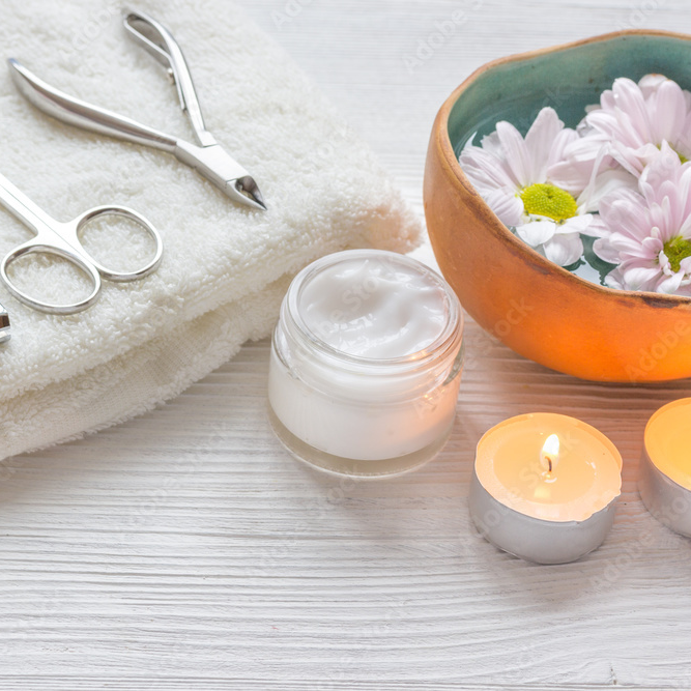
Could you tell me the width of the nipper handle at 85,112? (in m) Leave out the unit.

0.008

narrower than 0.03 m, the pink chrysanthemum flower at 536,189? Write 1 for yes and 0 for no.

0

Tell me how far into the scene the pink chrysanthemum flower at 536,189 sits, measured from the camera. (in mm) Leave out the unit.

432

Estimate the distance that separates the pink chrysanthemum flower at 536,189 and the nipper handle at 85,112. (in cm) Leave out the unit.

13.4

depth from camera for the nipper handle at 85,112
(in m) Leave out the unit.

0.452

